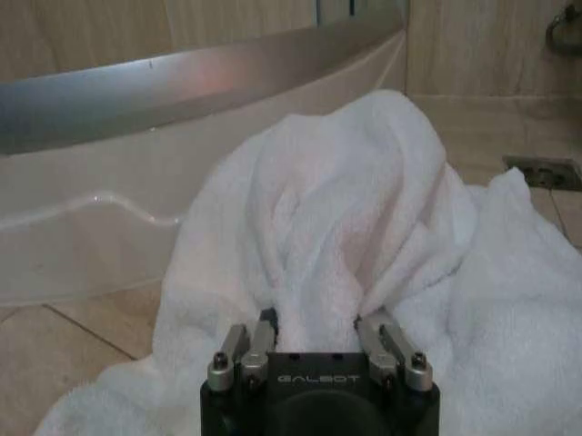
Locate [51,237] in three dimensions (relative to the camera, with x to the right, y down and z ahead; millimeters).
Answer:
(-233, 12, 282)

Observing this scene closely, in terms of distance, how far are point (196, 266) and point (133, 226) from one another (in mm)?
110

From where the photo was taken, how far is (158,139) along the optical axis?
0.880 ft

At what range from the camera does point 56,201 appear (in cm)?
26.9

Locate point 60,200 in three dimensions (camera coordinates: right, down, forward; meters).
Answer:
(-0.215, -0.014, 0.270)

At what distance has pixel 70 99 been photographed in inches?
9.83

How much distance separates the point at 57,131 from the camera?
253 mm

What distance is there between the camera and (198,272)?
22.3 cm

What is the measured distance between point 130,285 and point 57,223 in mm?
78

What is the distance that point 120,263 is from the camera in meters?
0.30

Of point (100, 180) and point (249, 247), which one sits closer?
point (249, 247)

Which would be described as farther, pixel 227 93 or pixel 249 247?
pixel 227 93

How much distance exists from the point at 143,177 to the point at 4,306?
19.0 centimetres

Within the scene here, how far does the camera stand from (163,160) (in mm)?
275

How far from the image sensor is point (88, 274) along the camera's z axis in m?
0.30

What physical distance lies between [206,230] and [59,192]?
0.15 meters

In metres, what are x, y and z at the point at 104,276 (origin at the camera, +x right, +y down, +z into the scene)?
(-0.196, 0.043, 0.304)

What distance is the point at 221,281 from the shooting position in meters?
0.22

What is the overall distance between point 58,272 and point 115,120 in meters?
0.14

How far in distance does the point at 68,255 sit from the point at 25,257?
4.1 cm
